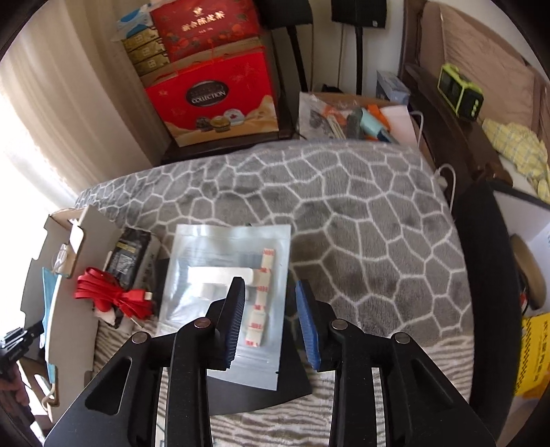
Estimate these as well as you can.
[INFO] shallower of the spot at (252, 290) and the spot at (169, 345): the spot at (169, 345)
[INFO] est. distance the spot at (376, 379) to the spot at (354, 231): 4.7 in
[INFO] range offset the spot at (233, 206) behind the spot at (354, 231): 1.3 in
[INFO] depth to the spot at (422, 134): 17.3 in
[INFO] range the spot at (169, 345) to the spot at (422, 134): 26.6 in
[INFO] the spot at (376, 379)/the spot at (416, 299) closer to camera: the spot at (376, 379)
